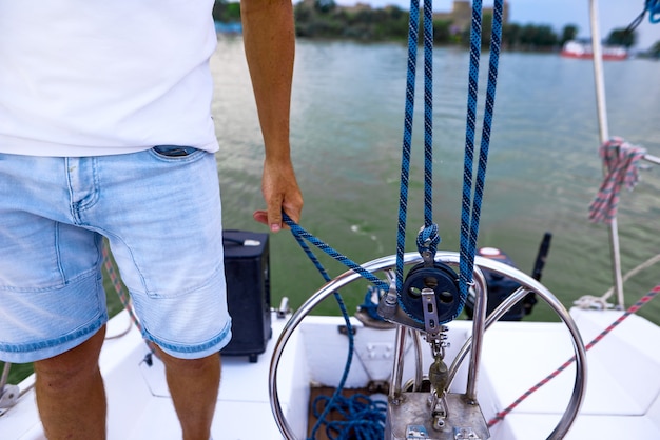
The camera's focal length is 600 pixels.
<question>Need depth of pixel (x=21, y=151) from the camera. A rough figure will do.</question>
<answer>Approximately 85 cm</answer>
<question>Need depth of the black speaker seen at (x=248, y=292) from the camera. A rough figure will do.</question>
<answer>Approximately 151 cm</answer>
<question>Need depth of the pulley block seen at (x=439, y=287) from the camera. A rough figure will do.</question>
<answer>Approximately 84 cm</answer>
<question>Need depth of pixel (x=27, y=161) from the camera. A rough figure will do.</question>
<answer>Approximately 86 cm</answer>
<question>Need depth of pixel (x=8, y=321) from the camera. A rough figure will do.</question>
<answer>Approximately 94 cm</answer>
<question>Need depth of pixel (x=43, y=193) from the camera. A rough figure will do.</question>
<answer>Approximately 87 cm</answer>
